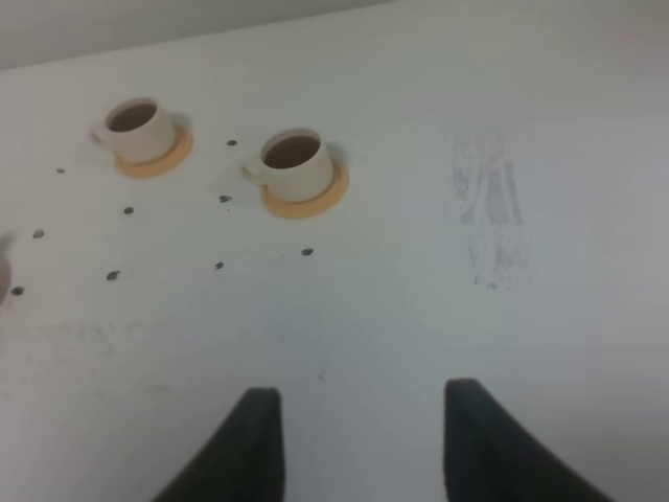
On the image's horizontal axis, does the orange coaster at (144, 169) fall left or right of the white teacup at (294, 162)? left
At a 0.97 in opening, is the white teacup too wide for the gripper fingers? yes
